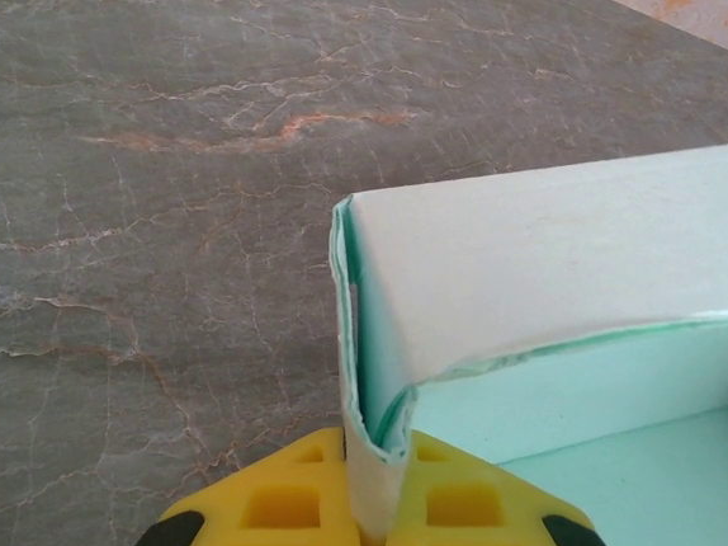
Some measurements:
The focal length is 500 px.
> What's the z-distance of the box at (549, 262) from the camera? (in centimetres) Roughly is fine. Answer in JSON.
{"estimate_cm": 7}
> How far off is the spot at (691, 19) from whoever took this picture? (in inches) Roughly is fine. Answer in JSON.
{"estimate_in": 20}
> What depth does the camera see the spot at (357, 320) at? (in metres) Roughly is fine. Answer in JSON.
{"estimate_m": 0.07}
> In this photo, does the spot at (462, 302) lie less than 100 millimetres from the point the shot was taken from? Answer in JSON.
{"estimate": true}
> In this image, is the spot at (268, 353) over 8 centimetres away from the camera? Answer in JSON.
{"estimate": true}
